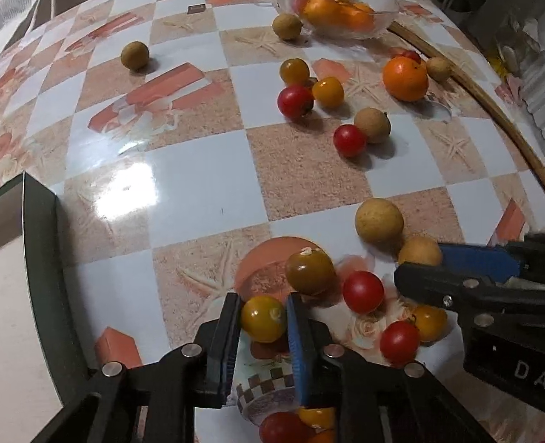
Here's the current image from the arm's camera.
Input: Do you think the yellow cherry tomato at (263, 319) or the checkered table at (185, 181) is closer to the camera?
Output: The yellow cherry tomato.
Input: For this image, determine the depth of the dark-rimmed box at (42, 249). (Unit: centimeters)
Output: 10.4 centimeters.
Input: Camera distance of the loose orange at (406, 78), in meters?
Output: 0.156 meters.
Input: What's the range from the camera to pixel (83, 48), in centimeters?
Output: 18.5 centimeters.
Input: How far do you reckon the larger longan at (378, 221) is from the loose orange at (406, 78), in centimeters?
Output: 12.1 centimeters.
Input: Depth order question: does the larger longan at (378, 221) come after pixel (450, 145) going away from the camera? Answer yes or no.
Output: No.
